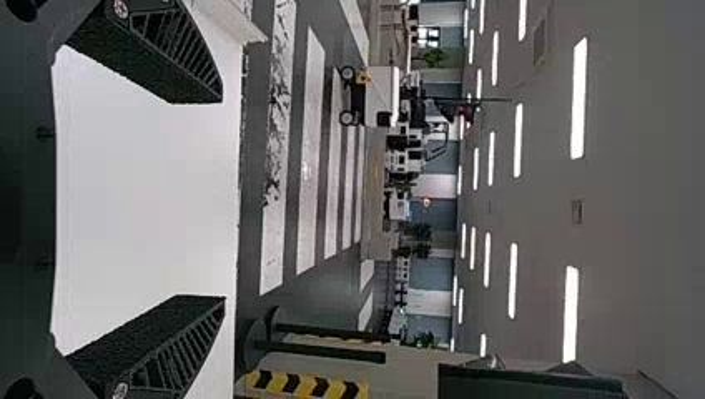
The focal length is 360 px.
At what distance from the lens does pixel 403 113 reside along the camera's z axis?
8.937m

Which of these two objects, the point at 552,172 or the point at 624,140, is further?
the point at 552,172

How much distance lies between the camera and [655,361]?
244.1 centimetres

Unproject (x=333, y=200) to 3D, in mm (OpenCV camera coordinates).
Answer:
(-299, 29, 4361)

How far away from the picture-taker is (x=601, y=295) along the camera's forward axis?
10.489ft

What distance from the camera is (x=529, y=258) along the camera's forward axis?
17.424ft

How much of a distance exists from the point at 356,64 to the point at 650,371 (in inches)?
189.20

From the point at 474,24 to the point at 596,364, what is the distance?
10.831m

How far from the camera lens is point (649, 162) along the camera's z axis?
8.629ft

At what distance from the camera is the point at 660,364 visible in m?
2.390

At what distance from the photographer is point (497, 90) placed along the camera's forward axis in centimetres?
786.4

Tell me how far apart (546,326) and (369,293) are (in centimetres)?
422.8

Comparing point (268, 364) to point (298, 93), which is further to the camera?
point (298, 93)

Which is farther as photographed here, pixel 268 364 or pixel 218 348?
pixel 268 364

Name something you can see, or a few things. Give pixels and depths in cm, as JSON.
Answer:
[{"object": "grey ceiling", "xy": [631, 206], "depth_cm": 281.8}]

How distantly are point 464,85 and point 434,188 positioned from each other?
12.808 ft

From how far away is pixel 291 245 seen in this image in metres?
3.050

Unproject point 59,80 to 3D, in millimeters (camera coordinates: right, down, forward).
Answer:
(-261, -102, 312)
